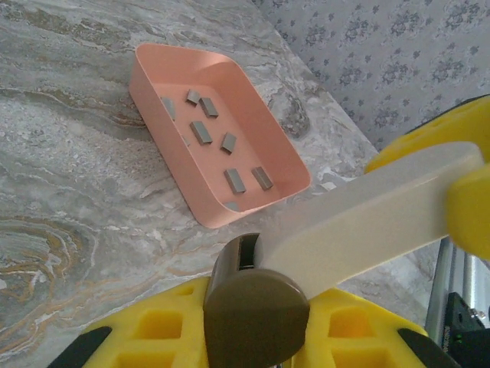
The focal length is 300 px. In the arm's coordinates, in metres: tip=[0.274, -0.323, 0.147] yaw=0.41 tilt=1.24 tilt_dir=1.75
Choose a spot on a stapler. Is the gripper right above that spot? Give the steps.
Stapler: at (360, 222)
Going straight down, the gripper lands at: (252, 297)
Offset right in the image ≈ 0.001 m
Offset up in the image ≈ 0.004 m
Image right, in the arm's axes = (cos(yaw), sin(yaw)) = (cos(0.41), sin(0.41)) = (0.917, 0.399)
Image up, in the arm's axes = (-sin(yaw), cos(yaw)) = (-0.399, 0.917)
Move = offset right × image right + offset up × image up = 0.001 × (0.917, 0.399) + 0.004 × (-0.399, 0.917) = (-0.001, 0.004) m
New position = tip + move = (0.274, -0.323) + (-0.001, 0.004) = (0.273, -0.319) m
Distance to move = √((-0.001)² + 0.004²) = 0.004 m
Lined up (within 0.02 m)? 0.004 < 0.02, so yes
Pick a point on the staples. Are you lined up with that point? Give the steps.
Staples: at (203, 132)
Going straight down, the gripper lands at: (252, 297)
Offset right in the image ≈ 0.015 m (measured parallel to the ground, though from here the point appears left of the landing spot)
Offset up in the image ≈ 0.208 m
Image right, in the arm's axes = (cos(yaw), sin(yaw)) = (cos(0.41), sin(0.41)) = (0.917, 0.399)
Image up, in the arm's axes = (-sin(yaw), cos(yaw)) = (-0.399, 0.917)
Move = offset right × image right + offset up × image up = 0.015 × (0.917, 0.399) + 0.208 × (-0.399, 0.917) = (-0.069, 0.197) m
New position = tip + move = (0.274, -0.323) + (-0.069, 0.197) = (0.205, -0.126) m
Distance to move = √((-0.069)² + 0.197²) = 0.209 m
Lined up (within 0.02 m)? 0.209 ≥ 0.02, so no
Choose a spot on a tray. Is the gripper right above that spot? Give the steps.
Tray: at (177, 57)
Going straight down, the gripper lands at: (252, 297)
Offset right in the image ≈ -0.036 m
Offset up in the image ≈ 0.261 m
Image right, in the arm's axes = (cos(yaw), sin(yaw)) = (cos(0.41), sin(0.41)) = (0.917, 0.399)
Image up, in the arm's axes = (-sin(yaw), cos(yaw)) = (-0.399, 0.917)
Move = offset right × image right + offset up × image up = -0.036 × (0.917, 0.399) + 0.261 × (-0.399, 0.917) = (-0.137, 0.225) m
New position = tip + move = (0.274, -0.323) + (-0.137, 0.225) = (0.137, -0.098) m
Distance to move = √((-0.137)² + 0.225²) = 0.263 m
Lined up (within 0.02 m)? 0.263 ≥ 0.02, so no
